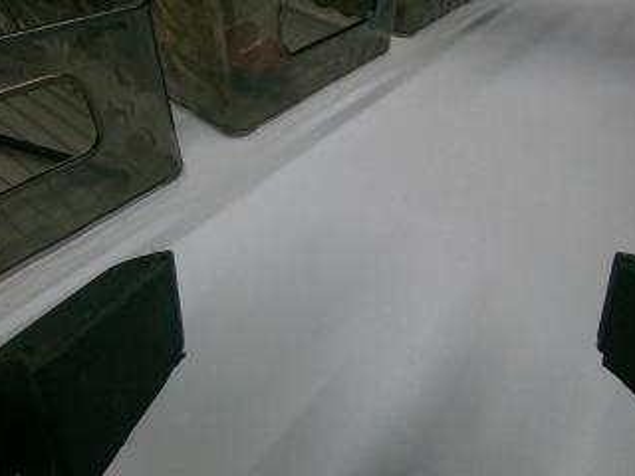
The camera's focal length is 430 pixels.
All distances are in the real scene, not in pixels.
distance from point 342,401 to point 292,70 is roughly 7 inches
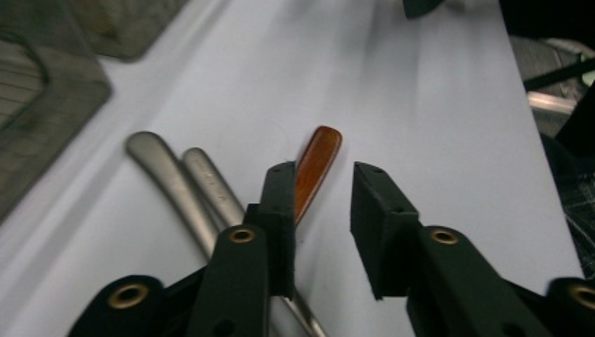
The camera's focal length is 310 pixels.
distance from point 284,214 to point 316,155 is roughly 4 inches
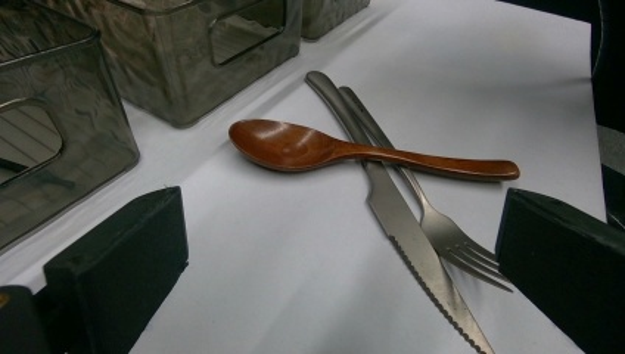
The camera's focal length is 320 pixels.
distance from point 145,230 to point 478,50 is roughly 15 inches
